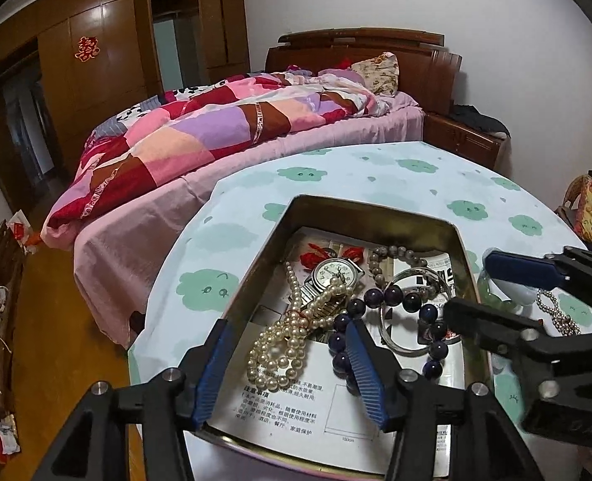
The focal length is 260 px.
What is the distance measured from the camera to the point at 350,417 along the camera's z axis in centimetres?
11.8

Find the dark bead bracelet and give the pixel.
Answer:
[385, 301]

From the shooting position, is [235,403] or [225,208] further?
[225,208]

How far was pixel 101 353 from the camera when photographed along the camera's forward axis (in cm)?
74.4

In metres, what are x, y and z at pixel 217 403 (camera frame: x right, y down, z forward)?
(-0.044, 0.092, 0.119)

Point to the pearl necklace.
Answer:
(281,347)

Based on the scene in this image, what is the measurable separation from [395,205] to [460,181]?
6.13 inches

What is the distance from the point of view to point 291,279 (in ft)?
0.651

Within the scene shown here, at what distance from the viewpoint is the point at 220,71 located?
2.673 metres

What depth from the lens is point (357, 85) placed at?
1264 millimetres

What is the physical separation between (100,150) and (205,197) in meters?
0.742

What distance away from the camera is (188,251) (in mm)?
235

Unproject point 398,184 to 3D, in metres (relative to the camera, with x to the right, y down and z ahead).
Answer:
(0.140, -0.079, 0.328)

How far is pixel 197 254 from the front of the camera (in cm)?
23.0

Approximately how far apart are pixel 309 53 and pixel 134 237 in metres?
2.270

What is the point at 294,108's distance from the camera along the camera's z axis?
3.253ft

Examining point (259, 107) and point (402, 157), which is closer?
point (402, 157)

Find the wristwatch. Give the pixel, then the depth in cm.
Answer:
(338, 270), 19.5 cm

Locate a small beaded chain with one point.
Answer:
(556, 313)

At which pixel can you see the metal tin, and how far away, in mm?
(373,209), 215 mm

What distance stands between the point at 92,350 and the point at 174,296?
1.015m

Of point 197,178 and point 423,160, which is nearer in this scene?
point 423,160
